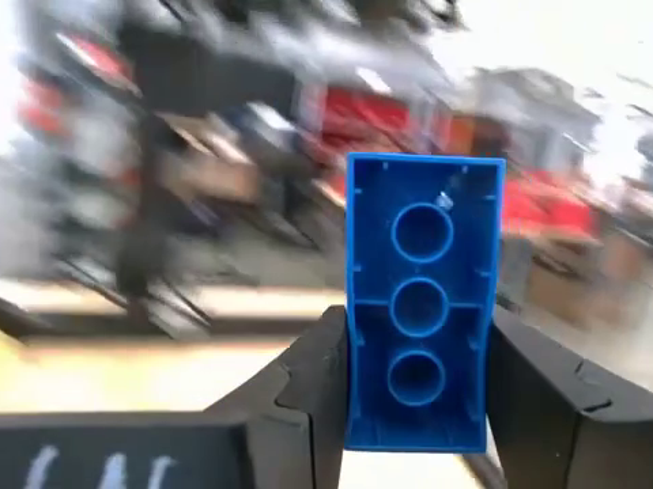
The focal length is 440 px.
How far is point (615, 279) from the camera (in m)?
3.348
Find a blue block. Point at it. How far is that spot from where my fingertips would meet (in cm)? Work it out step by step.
Where the fingertips would meet: at (410, 320), depth ~ 10.9 cm
Blue block: at (425, 198), depth ~ 9.1 cm
Forward = object depth - fingertip depth = 9.1 - 10.9 = -1.8 cm
Right of the fingertips ~ 0.1 cm
Down from the fingertips ~ -2.8 cm
Distance = sqrt(forward**2 + right**2 + down**2) = sqrt((-1.8)**2 + 0.1**2 + (-2.8)**2) = 3.3 cm
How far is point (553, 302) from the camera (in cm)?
350.5
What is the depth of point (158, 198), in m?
0.552
